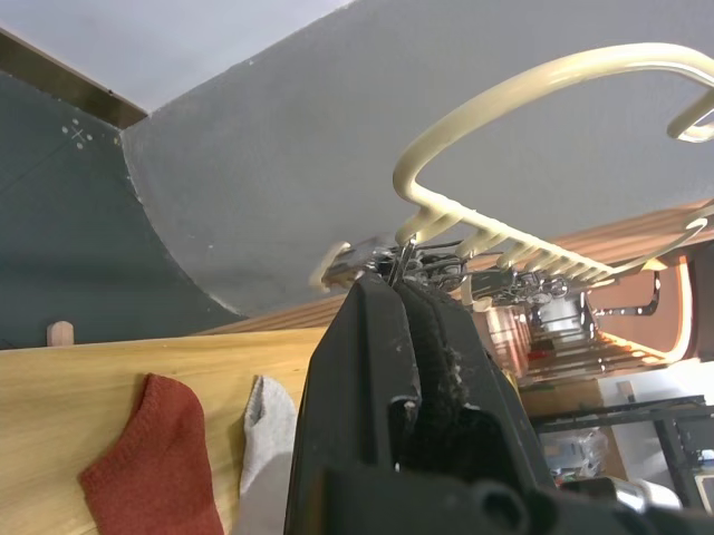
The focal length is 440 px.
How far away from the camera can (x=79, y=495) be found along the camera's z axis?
0.789ft

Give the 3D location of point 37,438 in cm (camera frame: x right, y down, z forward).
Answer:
(-17.3, 9.5, 23.3)

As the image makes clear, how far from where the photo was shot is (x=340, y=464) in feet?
0.198

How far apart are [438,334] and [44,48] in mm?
1061

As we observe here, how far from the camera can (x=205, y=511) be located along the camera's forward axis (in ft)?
0.948

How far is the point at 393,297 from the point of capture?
0.258 feet

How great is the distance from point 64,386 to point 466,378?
27.7 centimetres

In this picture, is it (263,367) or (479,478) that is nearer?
(479,478)

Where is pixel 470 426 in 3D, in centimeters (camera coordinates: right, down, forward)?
(1.6, 2.3, 6.2)

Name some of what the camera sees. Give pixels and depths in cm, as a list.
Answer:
- clip [389,261]: 10.9 cm

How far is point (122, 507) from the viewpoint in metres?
0.251

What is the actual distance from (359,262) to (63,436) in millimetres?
232

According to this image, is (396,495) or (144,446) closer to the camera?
(396,495)

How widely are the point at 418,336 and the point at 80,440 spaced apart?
0.857ft

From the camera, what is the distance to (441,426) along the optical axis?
0.063m

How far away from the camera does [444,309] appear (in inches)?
3.04

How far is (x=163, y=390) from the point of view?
0.305 metres

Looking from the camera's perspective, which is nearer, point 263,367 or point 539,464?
point 539,464
